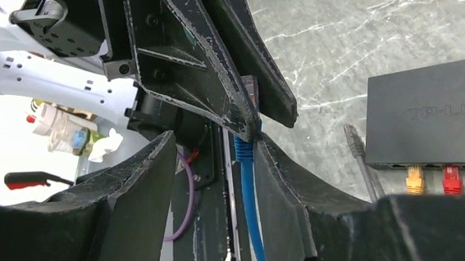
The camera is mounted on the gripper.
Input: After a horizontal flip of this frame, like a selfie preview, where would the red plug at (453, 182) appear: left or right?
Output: left
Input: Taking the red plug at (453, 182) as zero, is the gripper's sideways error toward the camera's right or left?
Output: left
